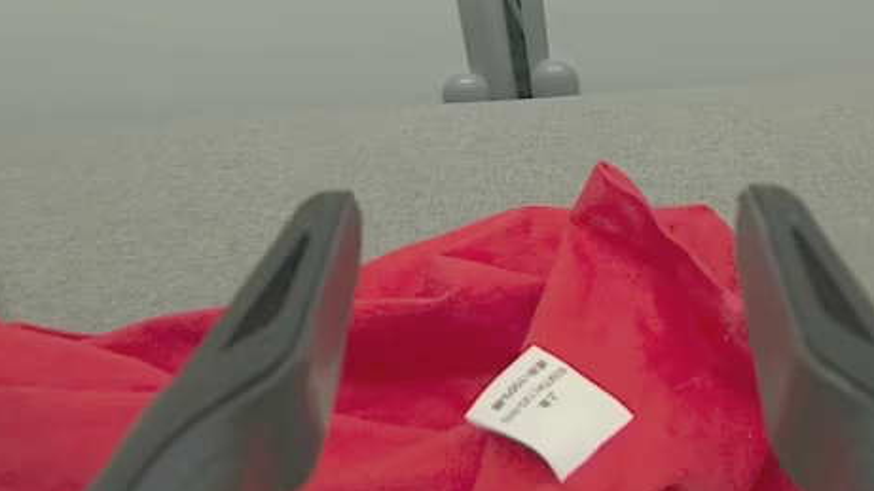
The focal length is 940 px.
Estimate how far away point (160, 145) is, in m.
0.474
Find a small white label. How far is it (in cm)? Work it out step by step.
Pixel: (541, 406)
Opposite edges: (497, 379), (596, 449)
Span in the image = √((596 - 497)² + (449 - 379)²) = 121 px
True span ≈ 2.8 cm
Distance from the camera = focal length · true span / span in the image = 940 · 2.8 / 121 = 21.8 cm
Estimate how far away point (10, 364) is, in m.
0.259
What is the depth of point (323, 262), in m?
0.094
